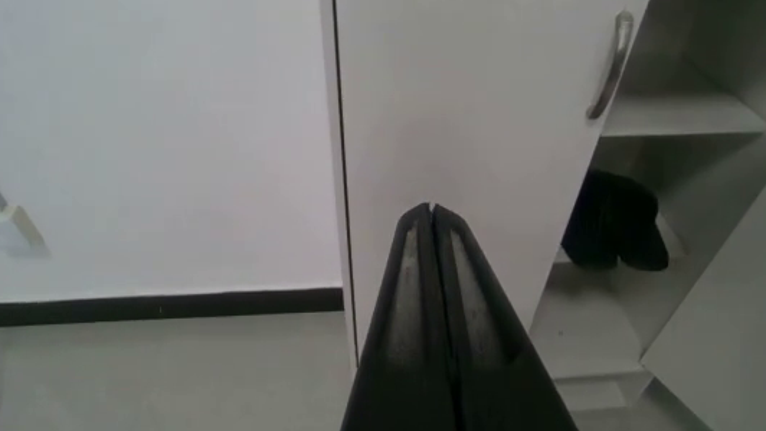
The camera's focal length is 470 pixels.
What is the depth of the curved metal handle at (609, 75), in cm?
35.9
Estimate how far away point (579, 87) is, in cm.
39.6
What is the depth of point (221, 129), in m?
0.69
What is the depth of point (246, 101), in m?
0.67
